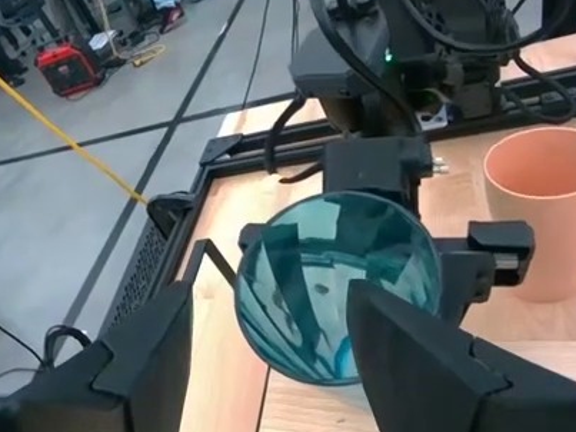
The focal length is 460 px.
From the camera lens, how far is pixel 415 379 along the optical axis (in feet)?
0.25

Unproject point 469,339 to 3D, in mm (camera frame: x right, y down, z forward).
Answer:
(29, 20, 77)

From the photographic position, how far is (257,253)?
247 mm

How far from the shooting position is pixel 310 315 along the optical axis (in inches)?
10.29

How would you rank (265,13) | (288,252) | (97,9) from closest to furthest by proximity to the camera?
(288,252), (265,13), (97,9)

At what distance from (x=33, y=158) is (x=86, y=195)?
1003 millimetres

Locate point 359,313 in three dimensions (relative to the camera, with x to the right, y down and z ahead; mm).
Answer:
(15, 21, 99)

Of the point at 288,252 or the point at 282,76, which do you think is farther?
the point at 282,76

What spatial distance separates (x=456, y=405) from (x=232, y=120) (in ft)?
2.56

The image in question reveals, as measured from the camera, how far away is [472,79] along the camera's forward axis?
1.811 feet

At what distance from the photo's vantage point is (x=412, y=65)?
1.123 feet

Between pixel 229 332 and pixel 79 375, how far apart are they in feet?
1.43

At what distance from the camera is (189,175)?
94.82 inches

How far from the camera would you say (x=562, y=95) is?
564 millimetres

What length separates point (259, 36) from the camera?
3.50 metres

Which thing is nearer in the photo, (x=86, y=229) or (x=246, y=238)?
(x=246, y=238)

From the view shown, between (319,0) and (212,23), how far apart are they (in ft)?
13.46

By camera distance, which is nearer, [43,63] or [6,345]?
[6,345]

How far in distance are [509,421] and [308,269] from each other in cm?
20.4

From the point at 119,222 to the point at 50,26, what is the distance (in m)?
2.92

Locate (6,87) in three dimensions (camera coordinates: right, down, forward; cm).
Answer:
(-61.4, -28.1, 94.2)

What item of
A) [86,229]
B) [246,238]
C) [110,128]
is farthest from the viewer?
[110,128]

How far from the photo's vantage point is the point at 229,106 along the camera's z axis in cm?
278.2
